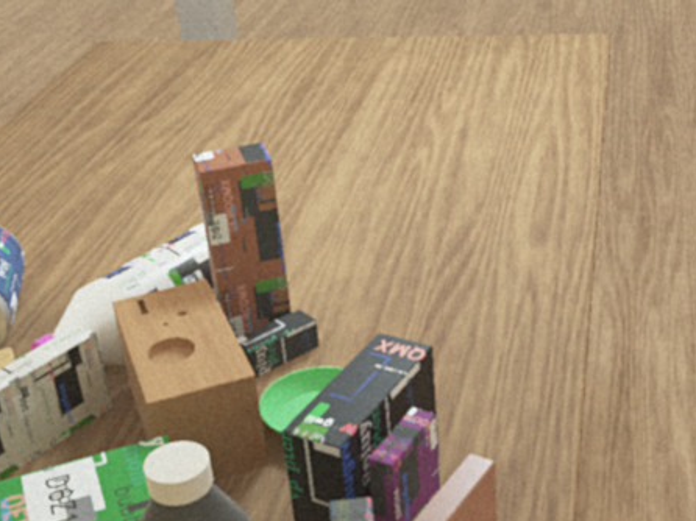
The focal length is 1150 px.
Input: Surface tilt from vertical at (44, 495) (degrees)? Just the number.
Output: 90
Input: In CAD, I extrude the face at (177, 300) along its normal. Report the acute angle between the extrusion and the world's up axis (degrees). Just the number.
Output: 0
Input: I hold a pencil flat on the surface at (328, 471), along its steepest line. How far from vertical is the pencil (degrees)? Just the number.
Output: 0
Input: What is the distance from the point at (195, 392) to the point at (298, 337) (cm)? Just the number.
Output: 16
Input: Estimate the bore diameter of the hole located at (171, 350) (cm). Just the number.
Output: 3
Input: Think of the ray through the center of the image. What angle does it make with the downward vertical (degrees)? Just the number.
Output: 61
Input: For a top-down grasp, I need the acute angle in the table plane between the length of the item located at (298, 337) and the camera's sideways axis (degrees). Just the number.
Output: 38
